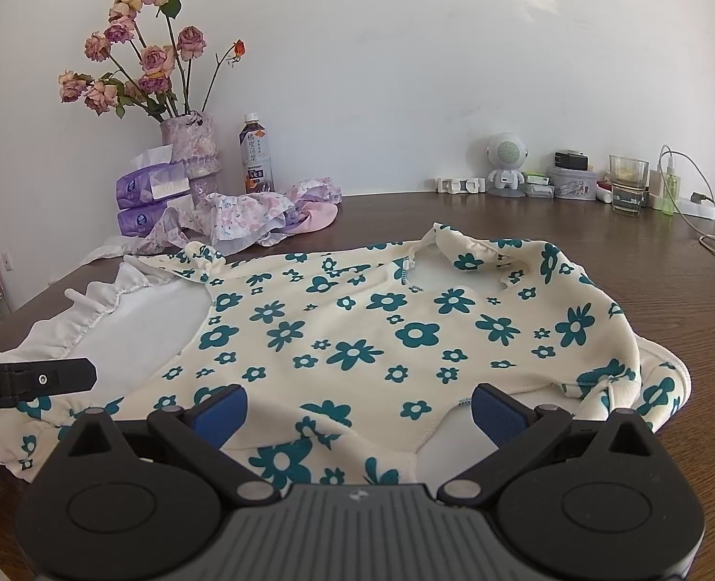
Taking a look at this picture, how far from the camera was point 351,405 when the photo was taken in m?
0.177

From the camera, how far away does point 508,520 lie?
44mm

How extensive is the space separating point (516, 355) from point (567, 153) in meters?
0.677

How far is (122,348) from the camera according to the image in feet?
0.818

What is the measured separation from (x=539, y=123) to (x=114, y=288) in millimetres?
838

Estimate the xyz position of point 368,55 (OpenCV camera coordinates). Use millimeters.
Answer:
(23, -509, 647)

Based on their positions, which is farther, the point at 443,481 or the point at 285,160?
the point at 285,160

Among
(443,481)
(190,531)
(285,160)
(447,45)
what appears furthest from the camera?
(285,160)

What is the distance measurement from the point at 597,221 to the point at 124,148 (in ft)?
3.674

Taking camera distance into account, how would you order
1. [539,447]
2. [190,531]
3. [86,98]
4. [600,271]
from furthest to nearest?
[86,98] > [600,271] > [539,447] > [190,531]

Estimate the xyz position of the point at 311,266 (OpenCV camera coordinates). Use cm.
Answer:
(-4.6, -2.4, 34.8)

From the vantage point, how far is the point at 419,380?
0.190 metres

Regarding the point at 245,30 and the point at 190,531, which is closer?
the point at 190,531

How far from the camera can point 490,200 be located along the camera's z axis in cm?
62.8

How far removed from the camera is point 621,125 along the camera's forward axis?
0.608 meters

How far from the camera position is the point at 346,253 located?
0.359 m

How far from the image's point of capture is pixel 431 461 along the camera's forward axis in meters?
0.142

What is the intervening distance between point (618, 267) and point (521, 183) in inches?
16.18

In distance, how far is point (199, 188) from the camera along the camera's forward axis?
2.297 ft

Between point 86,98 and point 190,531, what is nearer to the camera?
point 190,531

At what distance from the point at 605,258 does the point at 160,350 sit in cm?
45.8

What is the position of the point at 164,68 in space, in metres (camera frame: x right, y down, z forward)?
(-0.382, -0.442, 0.524)

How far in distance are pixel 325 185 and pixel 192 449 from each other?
0.540 m
